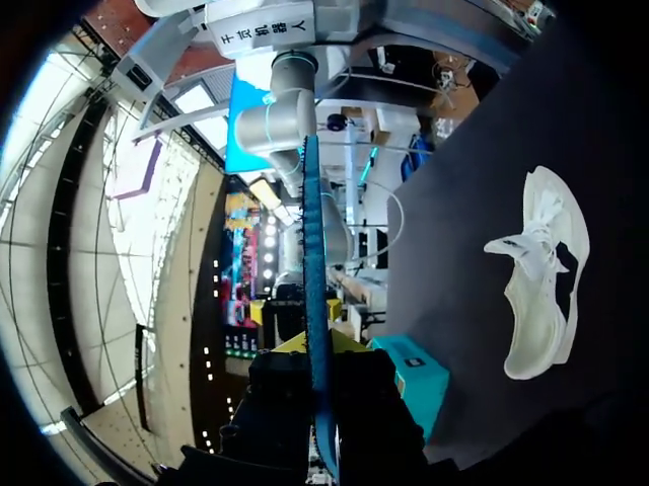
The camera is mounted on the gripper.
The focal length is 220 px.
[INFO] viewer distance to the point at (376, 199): 13.7 ft
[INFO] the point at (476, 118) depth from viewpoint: 1.1 ft
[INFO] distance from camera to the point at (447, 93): 4.2 ft
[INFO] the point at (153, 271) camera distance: 13.1 ft
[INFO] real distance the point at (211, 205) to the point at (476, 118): 21.7 ft
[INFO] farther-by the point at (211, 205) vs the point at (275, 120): 17.6 ft
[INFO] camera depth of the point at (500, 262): 1.0 ft
